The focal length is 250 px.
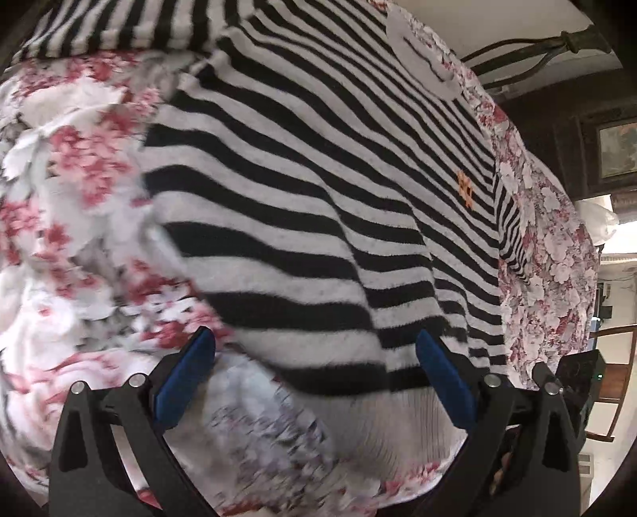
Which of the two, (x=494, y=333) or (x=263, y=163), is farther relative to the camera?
(x=494, y=333)

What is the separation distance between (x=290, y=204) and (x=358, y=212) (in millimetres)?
65

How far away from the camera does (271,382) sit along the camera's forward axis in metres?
0.111

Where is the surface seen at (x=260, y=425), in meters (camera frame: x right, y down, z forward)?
(-0.025, 0.077, 0.093)

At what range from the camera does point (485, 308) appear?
24.9cm

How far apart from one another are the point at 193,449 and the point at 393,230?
0.642 ft

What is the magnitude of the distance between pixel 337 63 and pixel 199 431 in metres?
0.279

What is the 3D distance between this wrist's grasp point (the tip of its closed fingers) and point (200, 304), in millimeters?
68

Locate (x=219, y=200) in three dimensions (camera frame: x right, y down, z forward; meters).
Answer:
(-0.046, -0.030, 0.111)

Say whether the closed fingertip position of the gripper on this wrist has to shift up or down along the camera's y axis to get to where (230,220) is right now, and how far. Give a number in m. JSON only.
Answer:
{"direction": "up", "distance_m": 0.054}

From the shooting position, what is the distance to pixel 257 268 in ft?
0.329

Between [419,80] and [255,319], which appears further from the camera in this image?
[419,80]

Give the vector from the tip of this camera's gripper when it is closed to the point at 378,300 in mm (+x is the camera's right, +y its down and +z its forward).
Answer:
(41, -10, 21)

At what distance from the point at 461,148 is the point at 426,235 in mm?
184

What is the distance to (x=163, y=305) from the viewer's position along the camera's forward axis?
0.400 feet

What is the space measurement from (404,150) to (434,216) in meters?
0.075

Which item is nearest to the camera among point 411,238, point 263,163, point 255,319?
point 255,319

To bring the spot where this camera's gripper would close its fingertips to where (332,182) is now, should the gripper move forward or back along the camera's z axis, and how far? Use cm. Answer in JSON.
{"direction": "forward", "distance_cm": 4.0}

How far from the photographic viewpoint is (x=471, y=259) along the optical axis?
0.257 m

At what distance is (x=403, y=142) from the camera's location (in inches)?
8.37

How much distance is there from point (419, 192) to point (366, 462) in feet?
0.752

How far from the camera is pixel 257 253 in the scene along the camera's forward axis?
0.346 ft

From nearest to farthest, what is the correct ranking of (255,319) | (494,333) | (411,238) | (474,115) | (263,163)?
(255,319)
(263,163)
(411,238)
(494,333)
(474,115)

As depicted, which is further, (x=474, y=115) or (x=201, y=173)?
(x=474, y=115)

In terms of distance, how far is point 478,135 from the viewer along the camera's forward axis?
30.8 centimetres

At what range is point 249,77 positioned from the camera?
131 mm

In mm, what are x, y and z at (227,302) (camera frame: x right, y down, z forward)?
(-34, 16, 89)
